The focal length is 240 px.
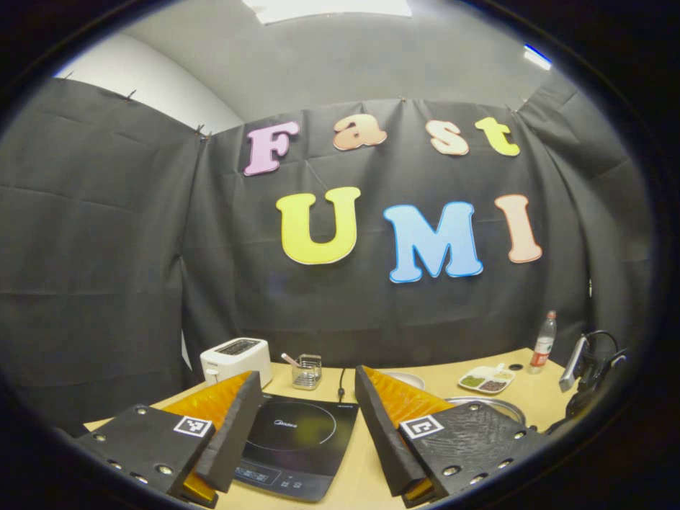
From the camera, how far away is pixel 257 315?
0.91 meters

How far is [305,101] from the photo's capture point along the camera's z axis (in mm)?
1954

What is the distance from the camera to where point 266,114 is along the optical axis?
2116 mm

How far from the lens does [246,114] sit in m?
2.05

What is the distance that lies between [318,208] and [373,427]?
902mm

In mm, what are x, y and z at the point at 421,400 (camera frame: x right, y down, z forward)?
(49, 92, 100)

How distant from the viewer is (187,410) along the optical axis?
0.240ft

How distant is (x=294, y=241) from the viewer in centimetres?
91.7

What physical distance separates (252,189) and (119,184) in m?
0.67

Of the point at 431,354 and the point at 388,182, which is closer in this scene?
the point at 431,354

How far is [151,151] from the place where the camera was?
774 millimetres

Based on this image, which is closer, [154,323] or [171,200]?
[154,323]

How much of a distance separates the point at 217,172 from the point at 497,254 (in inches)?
56.37

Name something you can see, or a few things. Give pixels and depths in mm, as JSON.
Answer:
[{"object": "cooktop", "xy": [295, 434], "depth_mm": 329}]

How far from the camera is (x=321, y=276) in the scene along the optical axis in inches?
34.81

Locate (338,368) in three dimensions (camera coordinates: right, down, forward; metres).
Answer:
(0.009, 0.524, 0.837)

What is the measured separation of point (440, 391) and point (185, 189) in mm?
1531
